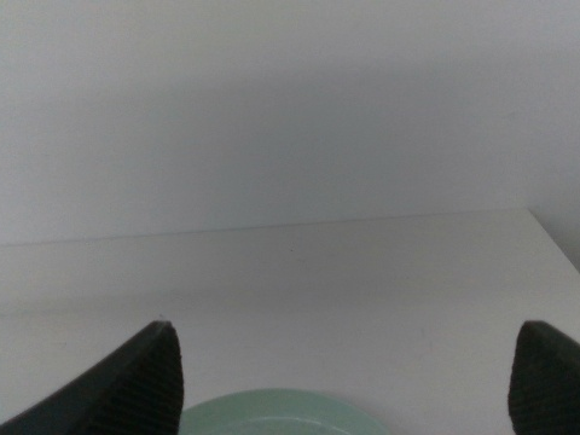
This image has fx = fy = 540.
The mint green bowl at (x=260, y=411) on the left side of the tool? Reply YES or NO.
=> YES
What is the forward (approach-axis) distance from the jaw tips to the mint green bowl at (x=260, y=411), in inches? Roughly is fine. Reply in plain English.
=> The mint green bowl at (x=260, y=411) lies ahead of the gripper tips, along the gripper axis, by 8 inches.
